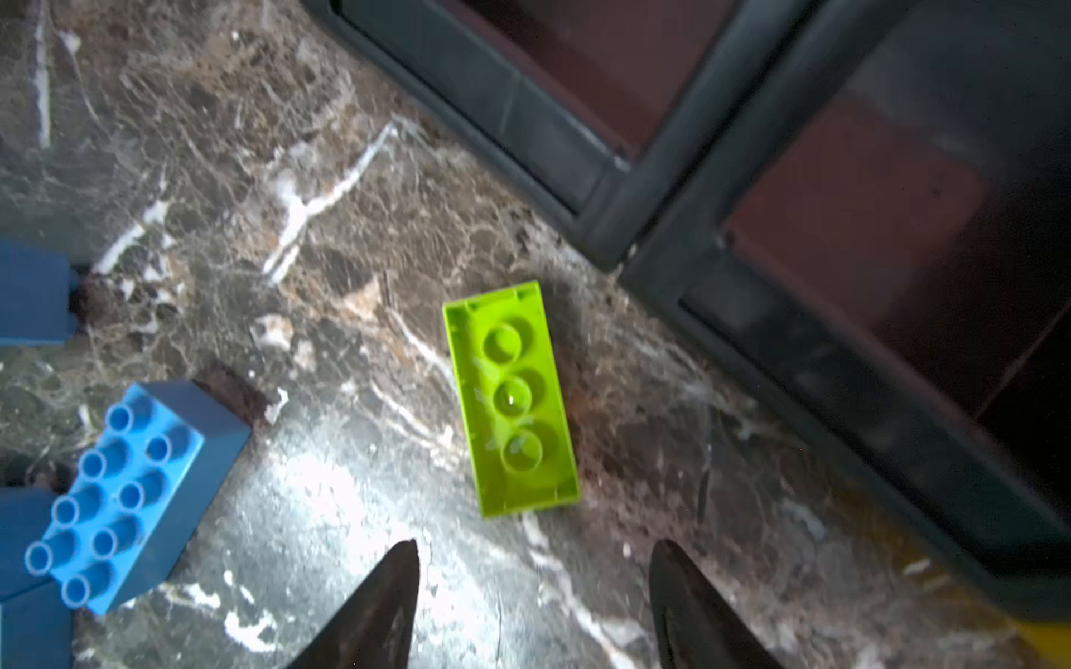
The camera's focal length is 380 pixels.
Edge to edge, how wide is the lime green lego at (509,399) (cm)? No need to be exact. 3 cm.
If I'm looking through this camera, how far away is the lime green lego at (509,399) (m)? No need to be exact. 0.12 m.
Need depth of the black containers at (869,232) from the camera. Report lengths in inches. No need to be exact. 5 in.
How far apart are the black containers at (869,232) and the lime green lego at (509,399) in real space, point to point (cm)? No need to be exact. 12 cm.
